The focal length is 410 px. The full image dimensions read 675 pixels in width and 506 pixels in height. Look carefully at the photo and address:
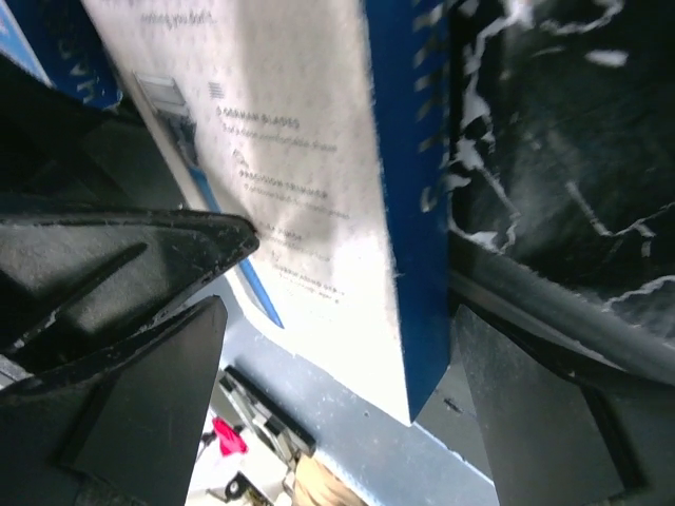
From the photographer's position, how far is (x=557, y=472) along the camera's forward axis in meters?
0.08

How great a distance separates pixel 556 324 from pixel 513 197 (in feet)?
0.17

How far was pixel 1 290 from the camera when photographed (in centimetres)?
12.0

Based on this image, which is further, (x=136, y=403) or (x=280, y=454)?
(x=280, y=454)

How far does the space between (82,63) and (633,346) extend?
0.28m

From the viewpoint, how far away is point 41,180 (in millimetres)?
188

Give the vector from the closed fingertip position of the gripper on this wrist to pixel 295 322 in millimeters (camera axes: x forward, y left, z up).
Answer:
(30, 18, -9)

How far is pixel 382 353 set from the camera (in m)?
0.15

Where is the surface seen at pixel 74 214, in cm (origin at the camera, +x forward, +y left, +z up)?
(11.8, 7.7, 1.2)

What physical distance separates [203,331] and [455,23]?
10.9 centimetres

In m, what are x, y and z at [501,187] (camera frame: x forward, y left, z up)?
(0.114, -0.044, 0.020)

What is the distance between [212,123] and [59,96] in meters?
0.12

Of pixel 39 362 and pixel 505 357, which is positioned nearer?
pixel 505 357

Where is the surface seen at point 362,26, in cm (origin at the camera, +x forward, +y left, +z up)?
(7.1, -0.4, 4.0)

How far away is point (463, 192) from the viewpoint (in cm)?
12.4

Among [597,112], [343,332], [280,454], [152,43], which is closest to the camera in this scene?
[597,112]

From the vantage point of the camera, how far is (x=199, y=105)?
11.8 cm

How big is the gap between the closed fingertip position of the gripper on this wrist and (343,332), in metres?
0.01

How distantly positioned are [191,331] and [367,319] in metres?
0.06

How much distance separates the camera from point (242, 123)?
4.36 inches

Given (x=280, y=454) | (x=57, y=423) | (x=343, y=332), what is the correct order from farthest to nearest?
(x=280, y=454) > (x=343, y=332) > (x=57, y=423)

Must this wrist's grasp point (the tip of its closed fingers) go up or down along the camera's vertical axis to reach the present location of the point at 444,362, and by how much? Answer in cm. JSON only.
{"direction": "down", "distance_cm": 2.6}

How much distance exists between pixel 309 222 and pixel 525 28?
70 mm

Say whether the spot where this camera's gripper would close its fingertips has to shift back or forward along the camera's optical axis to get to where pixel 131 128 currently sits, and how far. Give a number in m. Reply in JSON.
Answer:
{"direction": "forward", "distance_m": 0.044}

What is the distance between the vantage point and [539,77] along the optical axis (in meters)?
0.09

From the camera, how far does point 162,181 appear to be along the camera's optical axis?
0.21 m

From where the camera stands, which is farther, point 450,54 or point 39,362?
point 39,362
